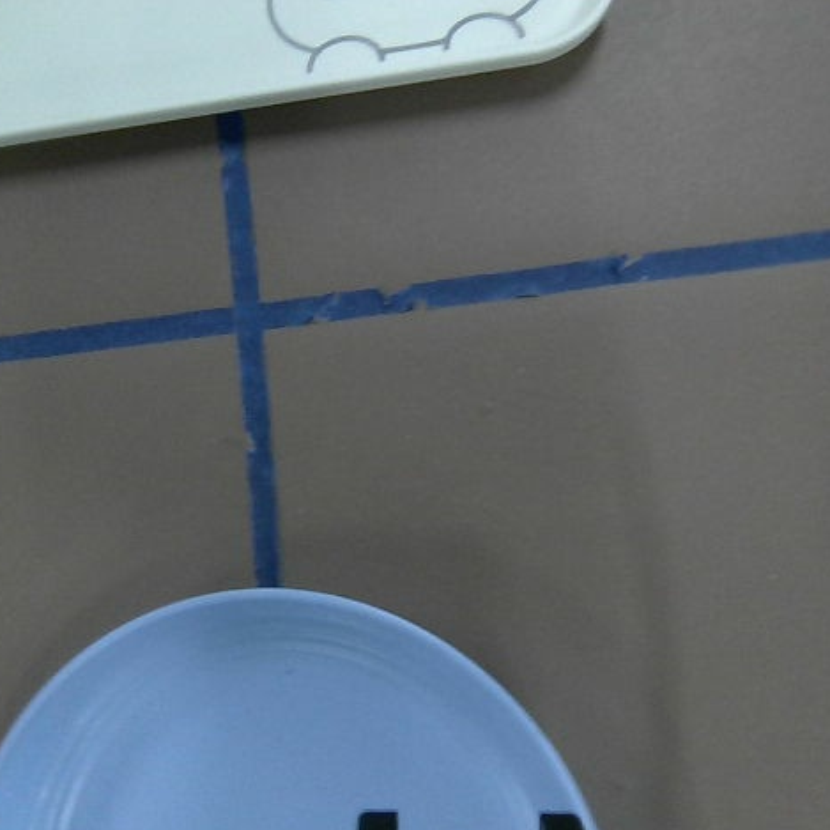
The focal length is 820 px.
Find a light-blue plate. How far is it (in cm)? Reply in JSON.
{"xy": [243, 717], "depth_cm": 27.3}
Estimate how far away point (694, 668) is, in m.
0.259
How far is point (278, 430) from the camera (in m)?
0.285
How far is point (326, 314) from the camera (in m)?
0.287
